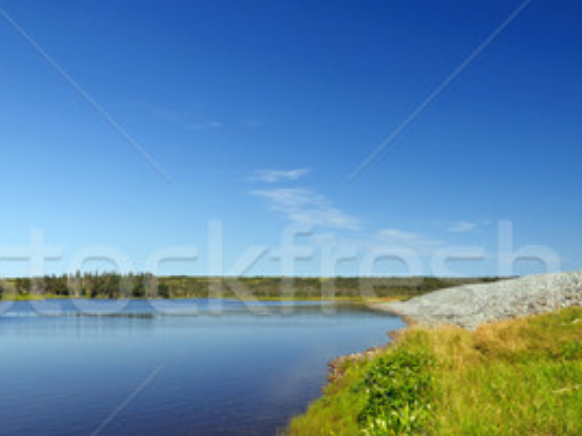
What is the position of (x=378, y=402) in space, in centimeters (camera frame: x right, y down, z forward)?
(190, 416, 1106)

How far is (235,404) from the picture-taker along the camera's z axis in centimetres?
1795

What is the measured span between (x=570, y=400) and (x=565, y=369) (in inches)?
153

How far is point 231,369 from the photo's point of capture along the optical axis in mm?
26070

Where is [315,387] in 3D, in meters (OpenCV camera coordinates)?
(1.00, 7.52, 21.66)

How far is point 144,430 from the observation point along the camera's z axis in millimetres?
14281

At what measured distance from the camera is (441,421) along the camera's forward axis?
829cm

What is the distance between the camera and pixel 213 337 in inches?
1762

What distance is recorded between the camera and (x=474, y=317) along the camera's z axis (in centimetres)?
4651

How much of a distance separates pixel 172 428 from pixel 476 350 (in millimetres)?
12285

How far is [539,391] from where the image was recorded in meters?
10.7

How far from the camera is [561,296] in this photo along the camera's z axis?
40.8 m

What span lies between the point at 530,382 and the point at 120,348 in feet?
101

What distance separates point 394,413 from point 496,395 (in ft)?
9.88

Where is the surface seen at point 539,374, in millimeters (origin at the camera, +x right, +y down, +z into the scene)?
(6176, 4041, 12928)

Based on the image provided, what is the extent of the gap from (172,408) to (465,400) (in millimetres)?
10605

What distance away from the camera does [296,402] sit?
18535 mm
